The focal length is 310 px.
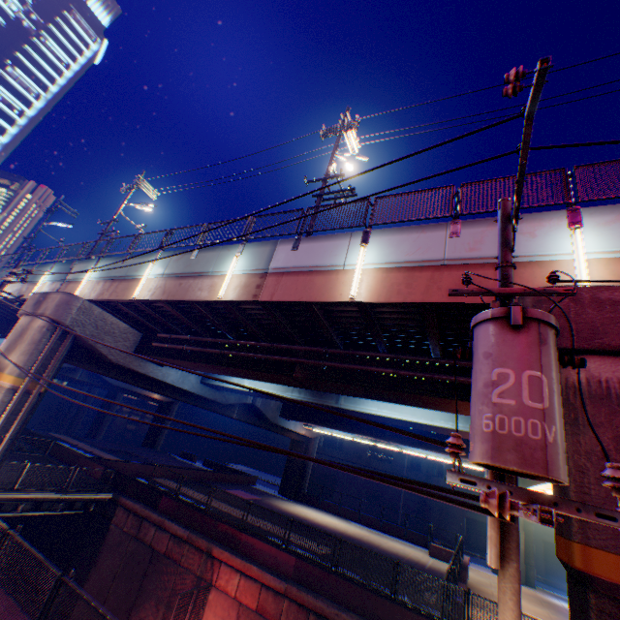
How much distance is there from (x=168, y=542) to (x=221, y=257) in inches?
611

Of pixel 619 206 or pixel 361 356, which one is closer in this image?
pixel 619 206

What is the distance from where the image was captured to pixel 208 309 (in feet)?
42.3

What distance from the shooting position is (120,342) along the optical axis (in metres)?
16.7

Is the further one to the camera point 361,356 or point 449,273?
point 361,356

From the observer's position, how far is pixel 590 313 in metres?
5.46

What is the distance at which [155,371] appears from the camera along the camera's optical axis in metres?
18.6

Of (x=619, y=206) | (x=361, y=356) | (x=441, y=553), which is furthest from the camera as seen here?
(x=441, y=553)

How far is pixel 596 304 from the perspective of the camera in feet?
18.0

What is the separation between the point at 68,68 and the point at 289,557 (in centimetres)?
7013

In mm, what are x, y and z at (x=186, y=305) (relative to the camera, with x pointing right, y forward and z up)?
(-5295, 13289, 187)

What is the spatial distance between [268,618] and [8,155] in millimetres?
59964

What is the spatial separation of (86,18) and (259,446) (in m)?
76.7

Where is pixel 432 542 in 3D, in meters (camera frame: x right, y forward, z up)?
(10.47, 26.48, -19.90)

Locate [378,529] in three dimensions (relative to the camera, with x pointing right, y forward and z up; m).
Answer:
(6.89, 31.28, -22.14)

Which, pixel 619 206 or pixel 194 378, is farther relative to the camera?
pixel 194 378

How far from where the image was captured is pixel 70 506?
1888cm

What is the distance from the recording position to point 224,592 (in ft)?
46.6

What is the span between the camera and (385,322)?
9.80m

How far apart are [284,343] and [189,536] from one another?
460 inches

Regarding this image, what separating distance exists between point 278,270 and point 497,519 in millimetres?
8638

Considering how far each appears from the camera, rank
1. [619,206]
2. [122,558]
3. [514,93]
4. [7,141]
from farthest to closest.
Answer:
1. [7,141]
2. [122,558]
3. [619,206]
4. [514,93]

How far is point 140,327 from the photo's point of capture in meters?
17.7
